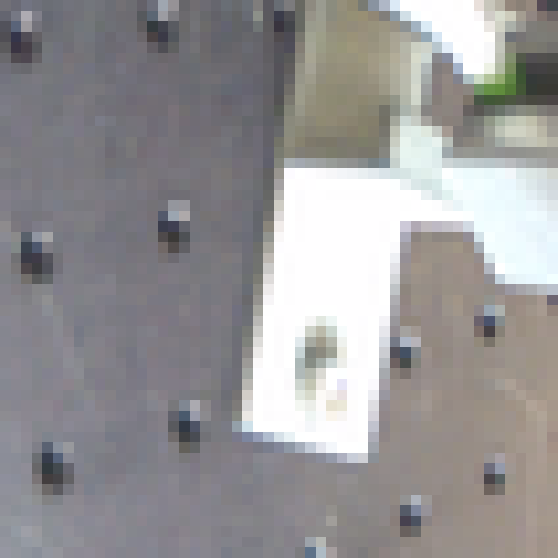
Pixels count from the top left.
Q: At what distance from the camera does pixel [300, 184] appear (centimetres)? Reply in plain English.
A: Measured from the camera, pixel [300, 184] is 18.7cm away.
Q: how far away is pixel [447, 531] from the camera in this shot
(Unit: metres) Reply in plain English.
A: In camera coordinates, pixel [447, 531] has a depth of 0.217m.
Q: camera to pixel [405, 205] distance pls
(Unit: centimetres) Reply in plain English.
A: In camera coordinates, pixel [405, 205] has a depth of 18.9cm.
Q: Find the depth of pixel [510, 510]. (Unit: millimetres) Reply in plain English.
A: From the viewpoint of this photo, pixel [510, 510] is 229mm away.
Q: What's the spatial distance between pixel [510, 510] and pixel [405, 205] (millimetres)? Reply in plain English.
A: As the crow flies, pixel [510, 510] to pixel [405, 205] is 67mm.
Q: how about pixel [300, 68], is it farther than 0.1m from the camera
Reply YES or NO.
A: YES
